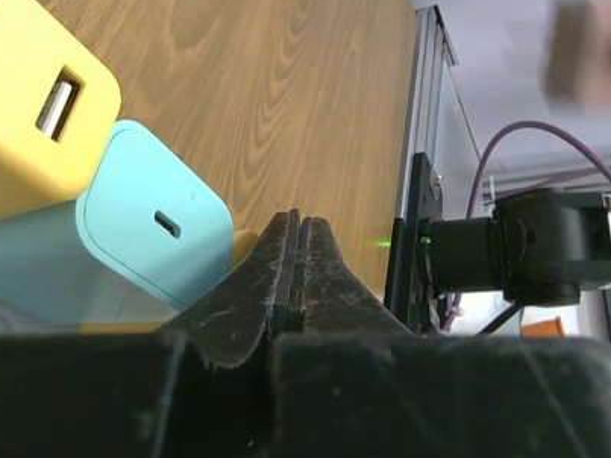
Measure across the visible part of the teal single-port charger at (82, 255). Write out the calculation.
Actual span ≈ 4.9 cm
Edge pixels: (2, 304), (204, 184)
Span in pixels = √((204 − 2)² + (304 − 184)²) = 235 px
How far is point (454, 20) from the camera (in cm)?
69.9
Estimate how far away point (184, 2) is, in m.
0.253
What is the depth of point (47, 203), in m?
0.089
